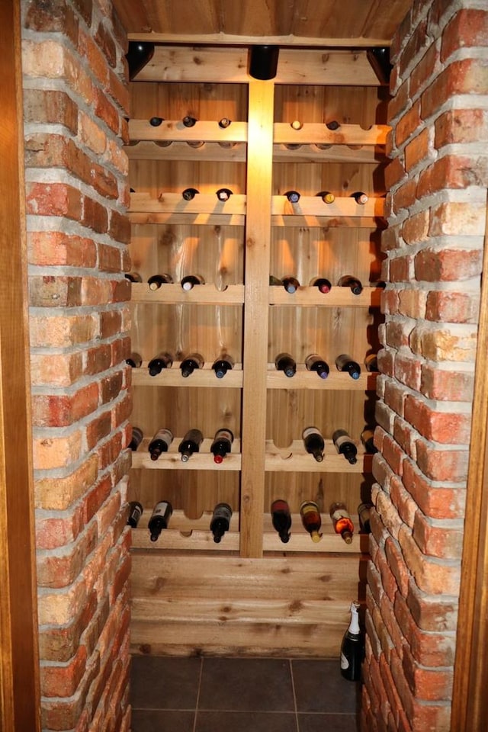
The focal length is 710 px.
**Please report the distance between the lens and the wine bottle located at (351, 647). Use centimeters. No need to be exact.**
~260 cm.

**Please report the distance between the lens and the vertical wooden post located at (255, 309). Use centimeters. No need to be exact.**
~256 cm.

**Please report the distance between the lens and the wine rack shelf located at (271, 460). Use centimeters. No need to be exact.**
~265 cm.

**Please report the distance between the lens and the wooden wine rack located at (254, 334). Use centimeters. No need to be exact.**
~257 cm.

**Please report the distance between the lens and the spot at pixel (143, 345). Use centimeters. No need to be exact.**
~282 cm.

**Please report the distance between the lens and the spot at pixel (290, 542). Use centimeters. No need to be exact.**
~266 cm.

